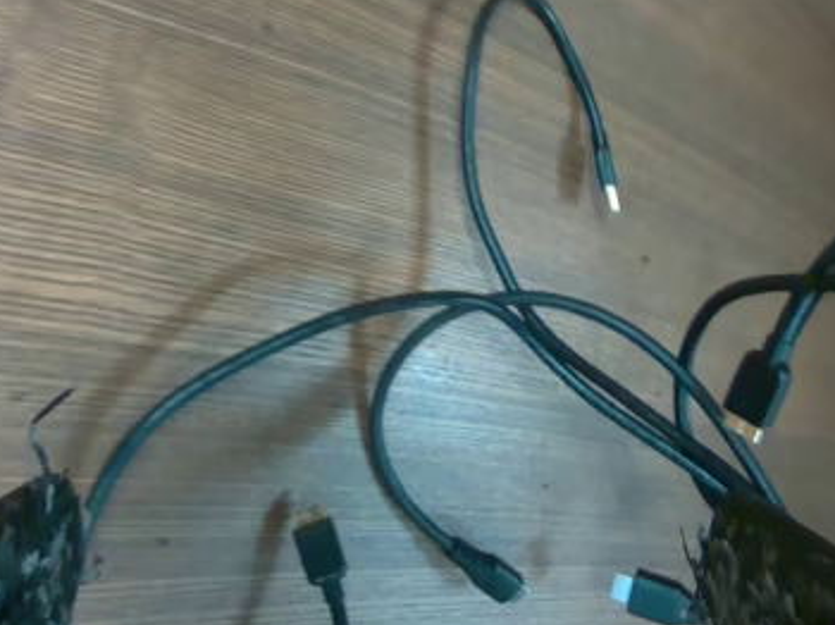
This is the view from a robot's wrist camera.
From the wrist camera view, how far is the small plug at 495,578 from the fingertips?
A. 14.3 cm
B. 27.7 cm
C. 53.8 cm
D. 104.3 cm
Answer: B
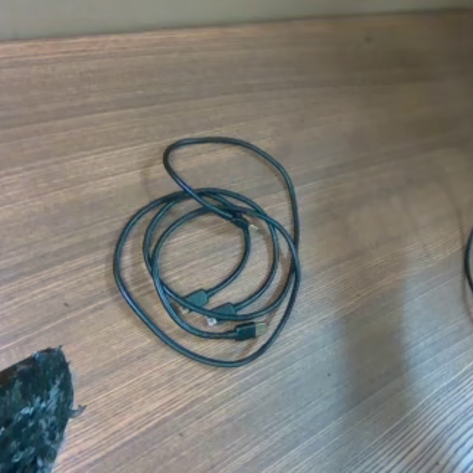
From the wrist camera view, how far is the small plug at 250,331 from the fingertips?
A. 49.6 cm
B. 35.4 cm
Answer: B
